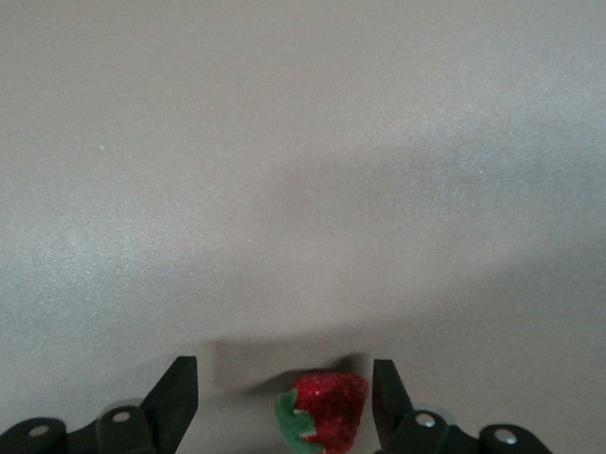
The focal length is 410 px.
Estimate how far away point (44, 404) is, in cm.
16.2
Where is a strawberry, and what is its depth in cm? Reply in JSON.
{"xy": [319, 414], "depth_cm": 14.1}
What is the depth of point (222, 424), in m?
0.162
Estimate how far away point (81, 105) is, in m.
0.157
